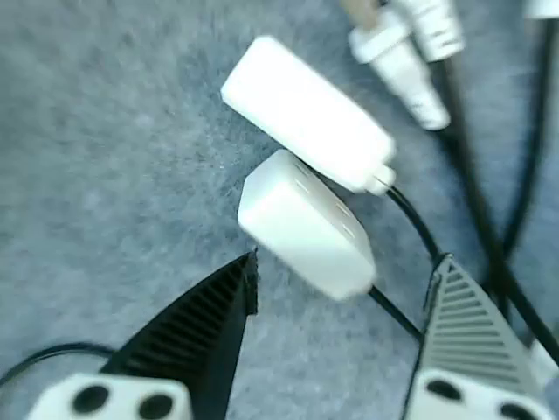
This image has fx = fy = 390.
Say the depth of pixel 339,405. In millimeters, please. Return JSON. -> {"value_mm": 200}
Where along the depth axis is pixel 465,196, counting from the camera, in millimeters? Return JSON. -> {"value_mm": 141}
checking depth order, pixel 258,148 or pixel 240,294 nearer the camera? Return JSON. -> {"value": "pixel 240,294"}
does pixel 526,264 exceed 100 millimeters in distance from the camera
Return JSON. -> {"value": true}
Where along the depth axis is pixel 71,289, counting from the camera, in millimeters? Return JSON. -> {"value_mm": 175}
How far is pixel 80,267 from where the picture was taken, in millimeters? Return JSON. -> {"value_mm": 170}
Now find how far pixel 240,294 is from pixel 526,264. In millimeters, please. Return JSON. -> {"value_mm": 116}
